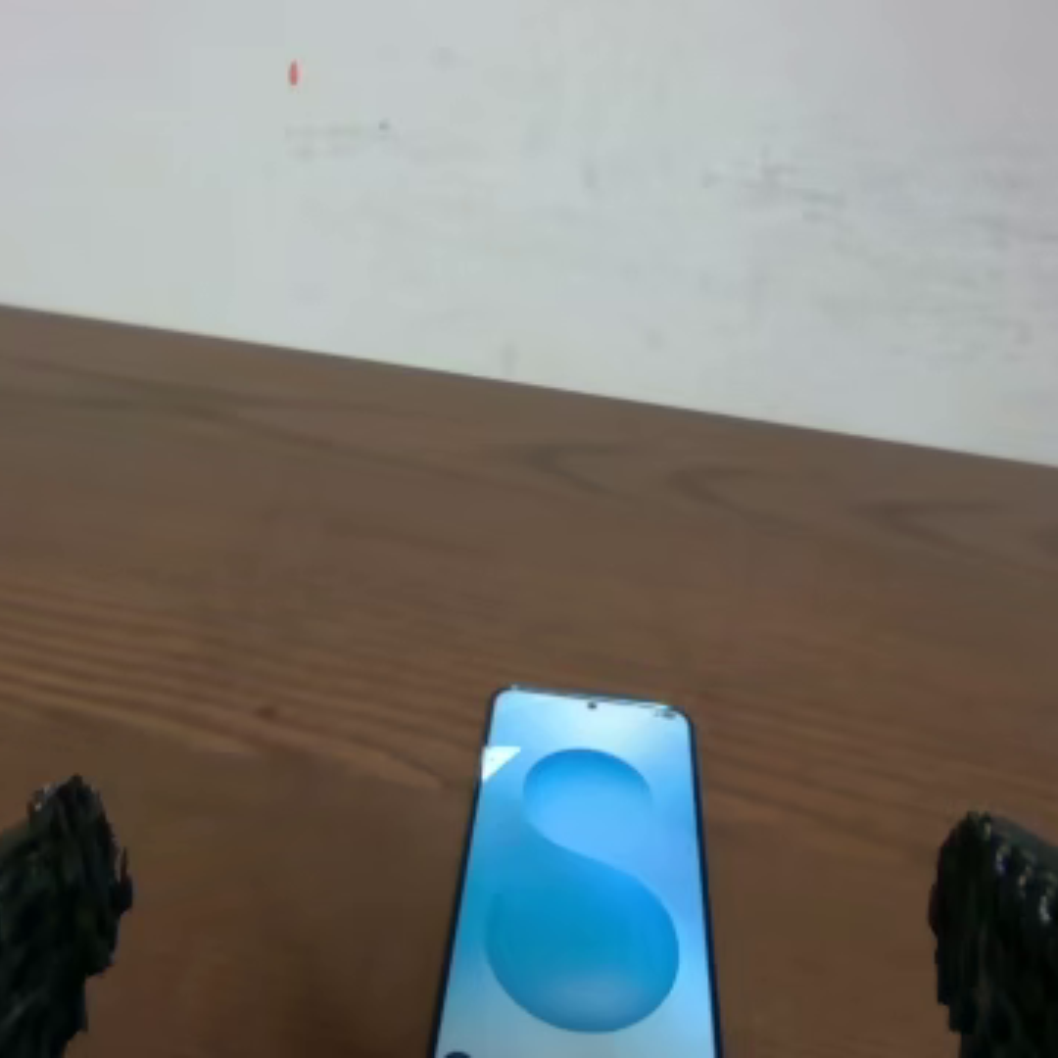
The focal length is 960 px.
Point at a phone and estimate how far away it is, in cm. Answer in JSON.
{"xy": [583, 965], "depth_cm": 26.2}
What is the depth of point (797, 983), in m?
0.274
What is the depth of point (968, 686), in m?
0.402
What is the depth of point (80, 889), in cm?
9.2
